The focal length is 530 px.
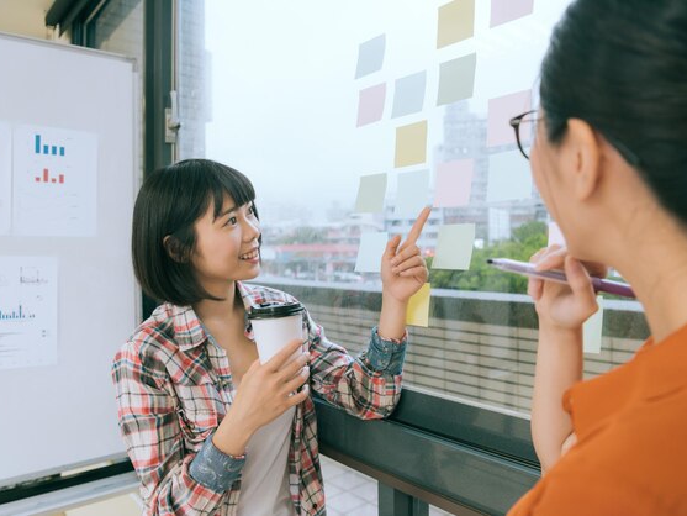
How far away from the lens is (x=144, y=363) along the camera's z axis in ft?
3.72

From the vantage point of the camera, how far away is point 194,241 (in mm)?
1224

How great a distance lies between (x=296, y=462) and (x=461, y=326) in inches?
20.7

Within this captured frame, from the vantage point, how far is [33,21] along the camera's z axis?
3324mm

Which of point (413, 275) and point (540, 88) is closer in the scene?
point (540, 88)

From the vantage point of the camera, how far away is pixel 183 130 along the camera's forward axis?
2087mm

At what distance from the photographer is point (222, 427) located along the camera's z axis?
40.6 inches

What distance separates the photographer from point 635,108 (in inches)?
16.3

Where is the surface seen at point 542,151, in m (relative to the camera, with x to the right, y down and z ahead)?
(0.20, -0.11, 0.53)

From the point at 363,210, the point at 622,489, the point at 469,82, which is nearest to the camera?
the point at 622,489

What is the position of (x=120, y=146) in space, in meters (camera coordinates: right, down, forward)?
(-0.82, -0.41, 1.98)

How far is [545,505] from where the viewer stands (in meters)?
0.43

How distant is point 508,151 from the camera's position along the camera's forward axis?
38.9 inches

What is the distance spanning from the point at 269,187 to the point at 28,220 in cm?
82

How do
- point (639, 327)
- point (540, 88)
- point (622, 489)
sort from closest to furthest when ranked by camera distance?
point (622, 489), point (540, 88), point (639, 327)

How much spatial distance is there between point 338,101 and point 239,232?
0.44 m

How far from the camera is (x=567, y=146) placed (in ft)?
1.59

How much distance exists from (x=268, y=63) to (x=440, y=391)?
1.14 m

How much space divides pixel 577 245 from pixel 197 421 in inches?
35.7

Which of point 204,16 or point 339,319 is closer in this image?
point 339,319

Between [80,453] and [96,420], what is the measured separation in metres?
0.12

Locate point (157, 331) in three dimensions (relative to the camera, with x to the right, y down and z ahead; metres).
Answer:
(-0.42, 0.16, 1.20)

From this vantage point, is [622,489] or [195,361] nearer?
[622,489]
